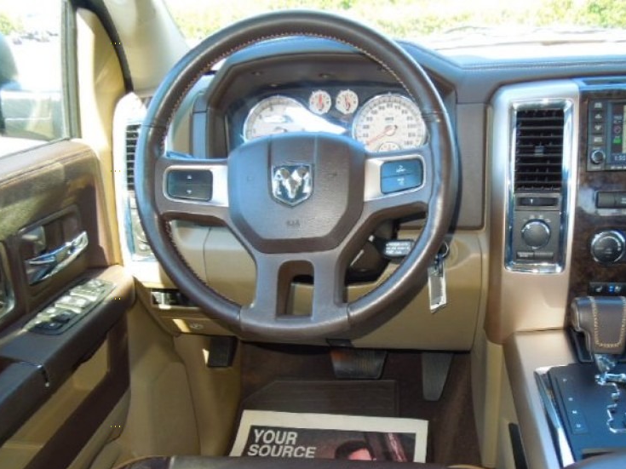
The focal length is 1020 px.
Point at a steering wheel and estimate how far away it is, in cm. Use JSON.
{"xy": [297, 191], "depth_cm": 127.1}
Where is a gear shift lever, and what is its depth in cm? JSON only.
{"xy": [608, 350], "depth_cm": 134.4}
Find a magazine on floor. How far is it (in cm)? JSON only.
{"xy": [330, 436], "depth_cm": 179.4}
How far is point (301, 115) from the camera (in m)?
1.514
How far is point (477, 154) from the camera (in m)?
1.501
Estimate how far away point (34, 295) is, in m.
1.368
